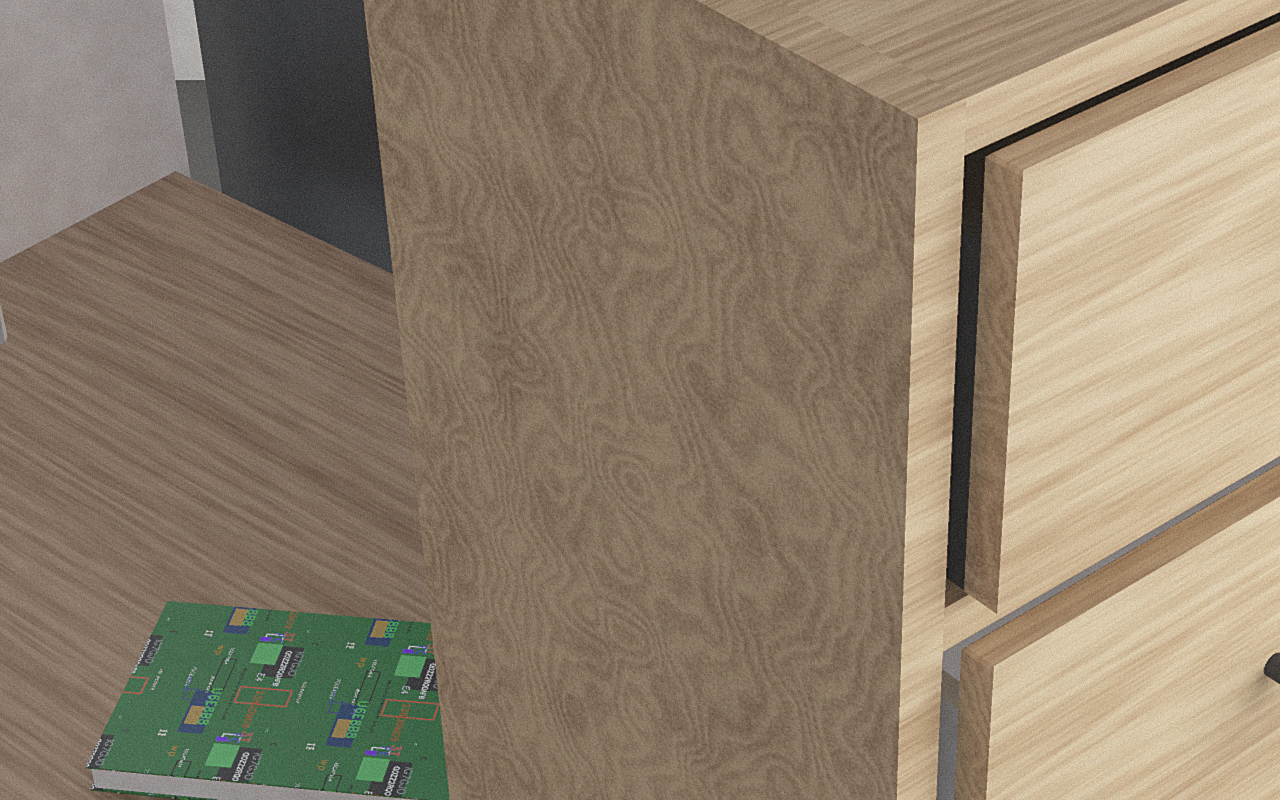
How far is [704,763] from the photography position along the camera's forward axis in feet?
2.495

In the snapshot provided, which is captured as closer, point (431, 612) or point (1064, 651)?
point (1064, 651)

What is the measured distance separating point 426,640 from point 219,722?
11.6 cm

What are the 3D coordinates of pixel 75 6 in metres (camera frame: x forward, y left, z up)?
(1.651, 0.365, 0.254)

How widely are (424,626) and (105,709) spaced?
0.169 meters

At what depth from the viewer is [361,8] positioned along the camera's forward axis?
163.1 centimetres

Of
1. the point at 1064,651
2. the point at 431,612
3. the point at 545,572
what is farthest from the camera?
the point at 431,612

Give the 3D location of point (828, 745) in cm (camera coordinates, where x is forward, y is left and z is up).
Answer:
(69.7, -5.1, -9.4)

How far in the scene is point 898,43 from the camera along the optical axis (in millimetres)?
591

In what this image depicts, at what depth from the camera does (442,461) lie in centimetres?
82.7

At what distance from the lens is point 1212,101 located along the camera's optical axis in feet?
1.990

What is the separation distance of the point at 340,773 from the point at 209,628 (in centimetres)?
13.8

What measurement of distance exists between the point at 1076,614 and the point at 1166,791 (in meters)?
0.100

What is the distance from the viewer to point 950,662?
85.4cm

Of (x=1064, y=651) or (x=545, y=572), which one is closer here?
(x=1064, y=651)

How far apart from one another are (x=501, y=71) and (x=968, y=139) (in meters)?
0.170

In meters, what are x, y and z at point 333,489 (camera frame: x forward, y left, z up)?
(1.466, 0.176, -0.051)

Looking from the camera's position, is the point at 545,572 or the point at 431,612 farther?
the point at 431,612

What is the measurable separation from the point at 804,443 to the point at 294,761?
2.184 feet

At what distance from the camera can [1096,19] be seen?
1.958 ft

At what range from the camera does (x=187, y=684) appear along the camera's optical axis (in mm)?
1306

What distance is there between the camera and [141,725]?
1.282 metres

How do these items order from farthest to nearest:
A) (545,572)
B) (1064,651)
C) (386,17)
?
(545,572), (386,17), (1064,651)
